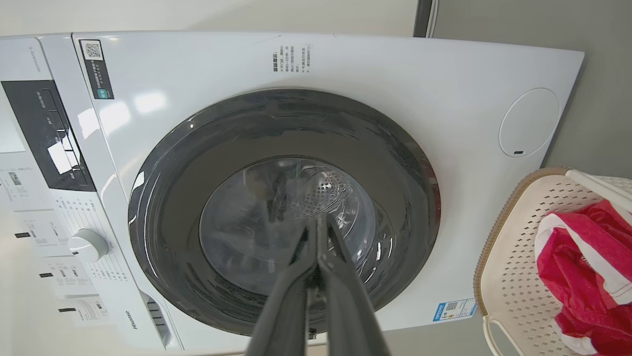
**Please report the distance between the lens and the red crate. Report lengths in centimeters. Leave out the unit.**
Not visible.

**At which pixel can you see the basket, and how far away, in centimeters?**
(516,286), 43.7 centimeters

